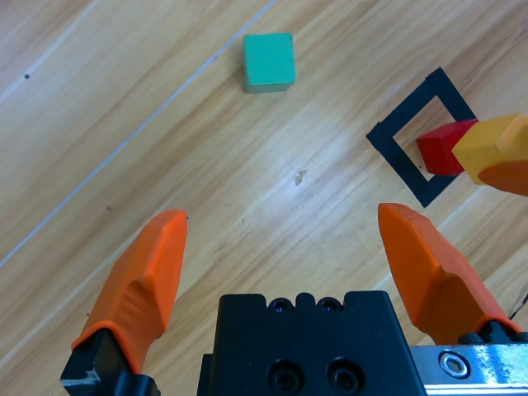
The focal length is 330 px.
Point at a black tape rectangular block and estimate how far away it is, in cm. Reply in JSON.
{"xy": [395, 148], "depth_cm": 33.2}
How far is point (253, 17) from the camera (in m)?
0.297
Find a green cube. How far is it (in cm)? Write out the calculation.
Location: (269, 61)
Opposite edges: (243, 64), (294, 61)
Span in the image = sqrt((294 - 243)**2 + (64 - 61)**2) = 51 px
Actual span ~ 4.2 cm
Depth = focal length * actual span / span in the image = 330 * 4.2 / 51 = 27.2 cm
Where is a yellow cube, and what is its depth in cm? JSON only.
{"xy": [493, 144], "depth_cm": 23.8}
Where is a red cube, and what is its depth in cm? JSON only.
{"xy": [441, 150], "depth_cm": 30.0}
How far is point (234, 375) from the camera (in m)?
0.063
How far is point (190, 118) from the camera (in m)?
0.305
